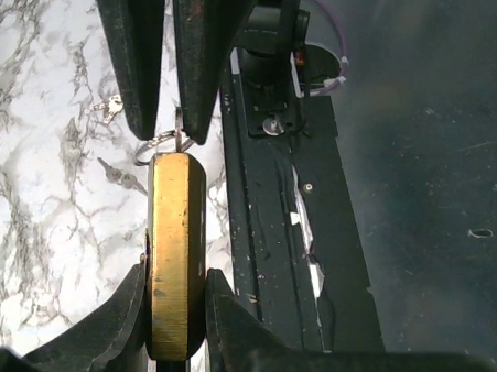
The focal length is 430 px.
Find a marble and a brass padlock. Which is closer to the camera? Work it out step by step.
Marble: at (53, 181), depth ~ 56.6 cm
Brass padlock: at (177, 175), depth ~ 10.4 cm
Depths: 10.4 < 56.6
Closer to the camera: brass padlock
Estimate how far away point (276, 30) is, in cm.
47.4
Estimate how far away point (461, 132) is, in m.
0.541
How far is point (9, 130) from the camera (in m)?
0.606
